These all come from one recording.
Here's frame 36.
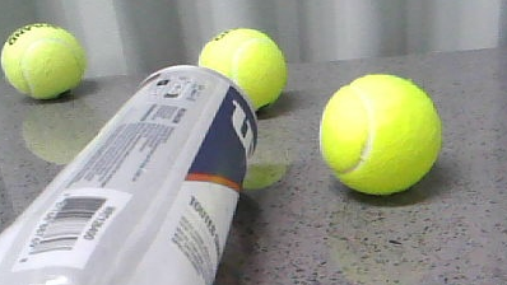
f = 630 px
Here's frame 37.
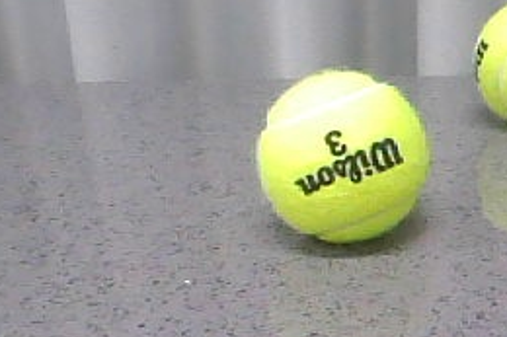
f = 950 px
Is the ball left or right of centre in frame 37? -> Right
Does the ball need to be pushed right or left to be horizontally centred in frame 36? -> Left
